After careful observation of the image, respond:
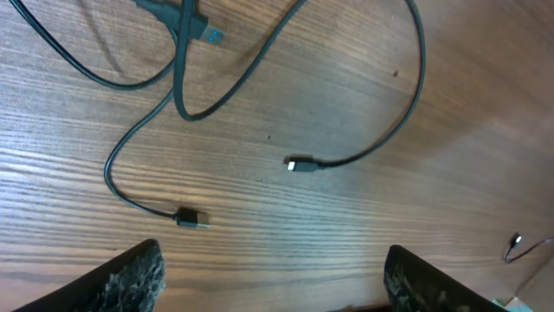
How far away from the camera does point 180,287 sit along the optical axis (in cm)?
29.0

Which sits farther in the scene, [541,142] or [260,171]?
[541,142]

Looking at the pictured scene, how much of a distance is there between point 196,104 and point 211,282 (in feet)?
0.666

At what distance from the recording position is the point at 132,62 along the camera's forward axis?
17.4 centimetres

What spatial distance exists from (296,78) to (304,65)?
0.011 m

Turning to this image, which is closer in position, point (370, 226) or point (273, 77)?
point (273, 77)

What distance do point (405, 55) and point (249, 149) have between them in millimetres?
162

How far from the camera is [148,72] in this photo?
181mm

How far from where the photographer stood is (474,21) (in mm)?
260

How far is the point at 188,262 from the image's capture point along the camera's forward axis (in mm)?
276

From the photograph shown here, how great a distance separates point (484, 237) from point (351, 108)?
0.461 meters

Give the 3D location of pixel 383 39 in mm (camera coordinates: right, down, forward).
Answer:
(88, -98, 233)

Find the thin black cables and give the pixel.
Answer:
[423,61]

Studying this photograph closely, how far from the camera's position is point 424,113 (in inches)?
11.63

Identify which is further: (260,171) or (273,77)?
(260,171)

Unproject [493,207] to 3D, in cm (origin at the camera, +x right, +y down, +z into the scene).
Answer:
(37.0, 8.7, 47.4)

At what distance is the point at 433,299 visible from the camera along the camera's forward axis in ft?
0.222

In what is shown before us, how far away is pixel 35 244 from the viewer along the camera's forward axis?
210 mm
